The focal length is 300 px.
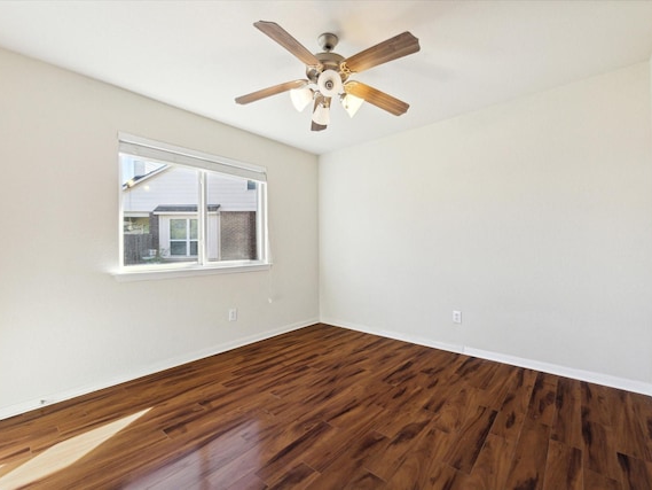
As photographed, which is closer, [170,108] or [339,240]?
[170,108]

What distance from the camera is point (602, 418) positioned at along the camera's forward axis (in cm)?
188

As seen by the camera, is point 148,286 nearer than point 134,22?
No

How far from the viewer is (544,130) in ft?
8.41

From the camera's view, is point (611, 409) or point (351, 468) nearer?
point (351, 468)

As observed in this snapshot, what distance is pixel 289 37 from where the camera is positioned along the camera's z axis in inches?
59.9

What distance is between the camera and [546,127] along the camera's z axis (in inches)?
101

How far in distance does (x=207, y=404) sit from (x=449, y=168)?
10.2 ft

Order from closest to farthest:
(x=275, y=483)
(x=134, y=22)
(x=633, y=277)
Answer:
(x=275, y=483) < (x=134, y=22) < (x=633, y=277)

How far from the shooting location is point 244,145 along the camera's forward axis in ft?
11.5

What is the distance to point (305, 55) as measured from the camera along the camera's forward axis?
1.69 m

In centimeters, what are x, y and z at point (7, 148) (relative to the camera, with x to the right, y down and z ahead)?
(-218, -66, 207)

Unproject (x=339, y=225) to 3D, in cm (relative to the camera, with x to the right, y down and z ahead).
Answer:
(20, -28, 418)

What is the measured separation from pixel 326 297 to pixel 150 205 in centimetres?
252

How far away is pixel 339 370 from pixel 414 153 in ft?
8.18

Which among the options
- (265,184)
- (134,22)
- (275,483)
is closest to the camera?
(275,483)

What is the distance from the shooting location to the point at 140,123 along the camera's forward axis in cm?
268

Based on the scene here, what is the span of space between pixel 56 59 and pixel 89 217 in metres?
1.14

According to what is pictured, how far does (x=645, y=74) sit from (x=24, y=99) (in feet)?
14.9

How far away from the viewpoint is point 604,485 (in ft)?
4.49

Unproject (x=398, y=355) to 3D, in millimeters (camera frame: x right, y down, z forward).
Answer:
(757, 1145, 3060)

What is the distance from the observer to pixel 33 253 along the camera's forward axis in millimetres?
2166

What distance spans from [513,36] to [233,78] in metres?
2.02
